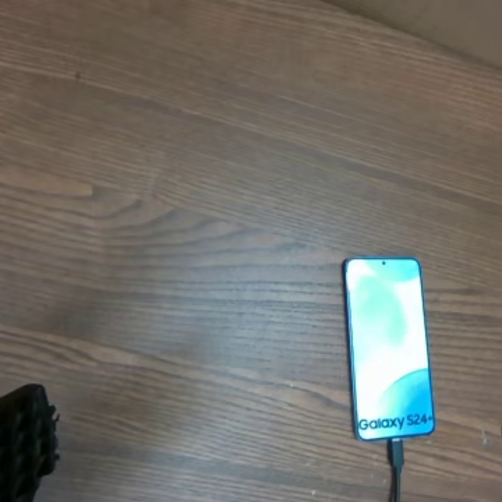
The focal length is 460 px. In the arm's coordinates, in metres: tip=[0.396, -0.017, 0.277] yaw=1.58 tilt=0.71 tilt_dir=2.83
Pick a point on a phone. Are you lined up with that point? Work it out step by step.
Phone: pixel (392, 402)
Where the gripper would land if lowered straight down: (177, 363)
Offset right in the picture ≈ 0.185 m
Offset up in the picture ≈ -0.033 m
Picture right, in the arm's axes = (cos(yaw), sin(yaw)) = (cos(1.58), sin(1.58)) = (-0.009, 1.000)
Picture up, in the arm's axes = (-sin(yaw), cos(yaw)) = (-1.000, -0.009)
Move = offset right × picture right + offset up × picture up = 0.185 × (-0.009, 1.000) + (-0.033) × (-1.000, -0.009) = (0.031, 0.185) m
New position = tip + move = (0.396, -0.017) + (0.031, 0.185) = (0.427, 0.168) m
Distance to move = √(0.031² + 0.185²) = 0.188 m
Lined up (within 0.02 m)? 0.188 ≥ 0.02, so no
